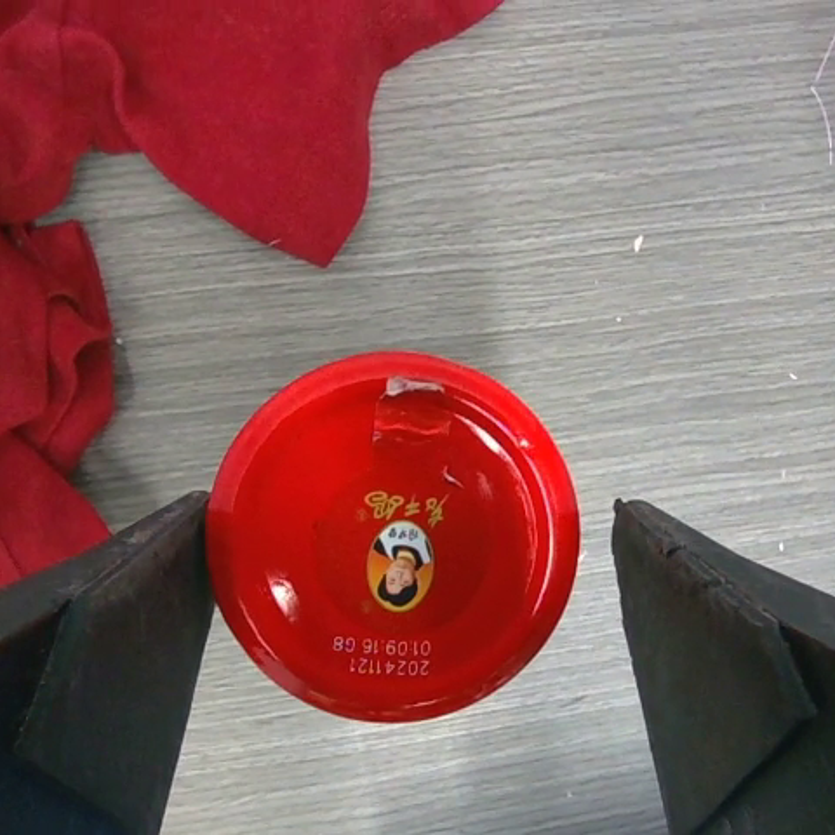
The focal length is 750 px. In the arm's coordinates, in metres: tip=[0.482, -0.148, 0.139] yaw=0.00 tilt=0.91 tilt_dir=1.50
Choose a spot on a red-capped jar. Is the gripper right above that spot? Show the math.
Red-capped jar: pixel (394, 529)
Spot straight below the gripper: (415, 511)
Offset right in the picture ≈ -0.005 m
Offset up in the picture ≈ -0.002 m
Picture right, in the arm's axes = (cos(yaw), sin(yaw)) = (cos(0.00), sin(0.00)) = (1.000, 0.000)
Picture up, in the arm's axes = (-sin(yaw), cos(yaw)) = (0.000, 1.000)
Move = offset right × picture right + offset up × picture up = -0.005 × (1.000, 0.000) + (-0.002) × (0.000, 1.000) = (-0.005, -0.002) m
New position = tip + move = (0.482, -0.148) + (-0.005, -0.002) = (0.477, -0.150) m
Distance to move = √((-0.005)² + (-0.002)²) = 0.005 m
Lined up (within 0.02 m)? 0.005 < 0.02, so yes
